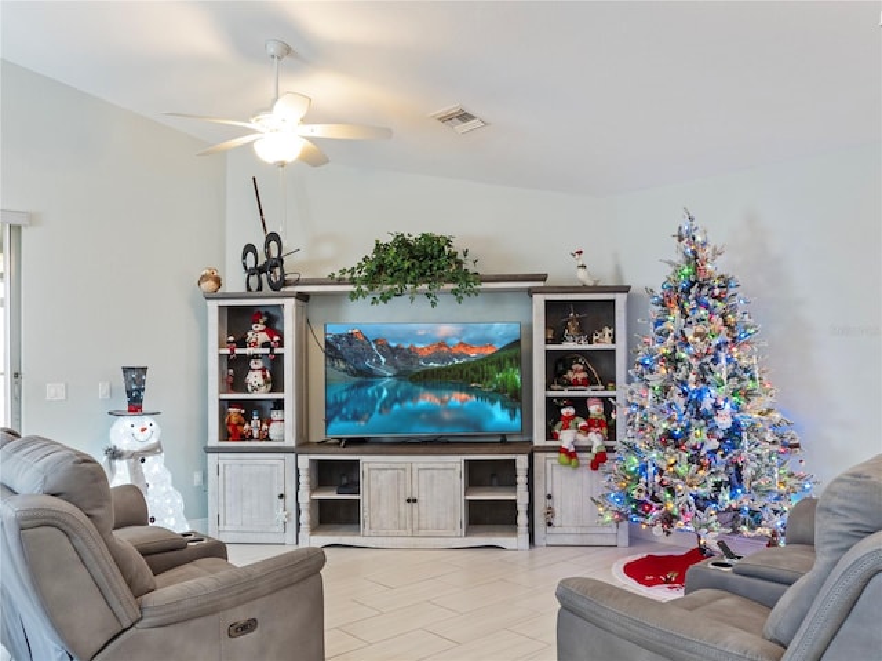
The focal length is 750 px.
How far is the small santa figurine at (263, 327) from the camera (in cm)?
550.8
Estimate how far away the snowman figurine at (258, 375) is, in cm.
551.2
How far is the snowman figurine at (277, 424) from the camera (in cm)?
540.2
